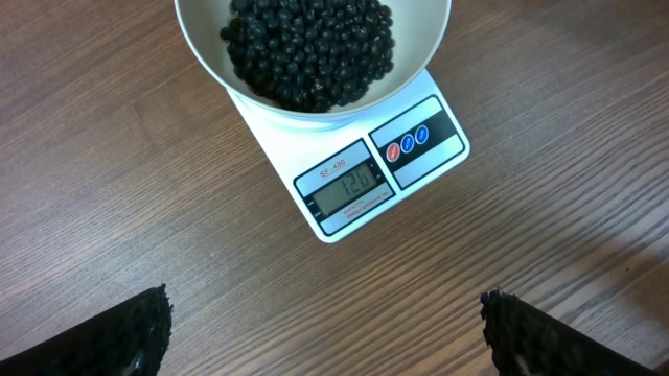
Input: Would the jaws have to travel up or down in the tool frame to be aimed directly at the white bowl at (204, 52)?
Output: In the end effector's frame, the vertical direction toward the white bowl at (204, 52) is up.
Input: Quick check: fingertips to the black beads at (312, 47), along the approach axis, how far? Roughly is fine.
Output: That'd be 19 cm.
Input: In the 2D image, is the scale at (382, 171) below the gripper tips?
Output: No.
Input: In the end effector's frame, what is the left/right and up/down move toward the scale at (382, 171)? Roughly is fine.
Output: Aligning the claw with the scale at (382, 171) in the gripper frame takes 4 cm right and 4 cm down.
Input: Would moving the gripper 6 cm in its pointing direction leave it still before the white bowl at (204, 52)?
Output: Yes
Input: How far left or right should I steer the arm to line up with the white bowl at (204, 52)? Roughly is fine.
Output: Estimate: 8 cm left.
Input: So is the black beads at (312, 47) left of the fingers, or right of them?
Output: Left, that's it.
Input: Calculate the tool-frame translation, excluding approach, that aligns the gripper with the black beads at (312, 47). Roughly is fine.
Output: It's 2 cm left and 6 cm up in the gripper's frame.
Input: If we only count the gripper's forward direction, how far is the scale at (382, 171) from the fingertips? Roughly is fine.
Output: Approximately 19 cm.
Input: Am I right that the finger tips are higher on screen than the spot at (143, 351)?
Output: Yes.
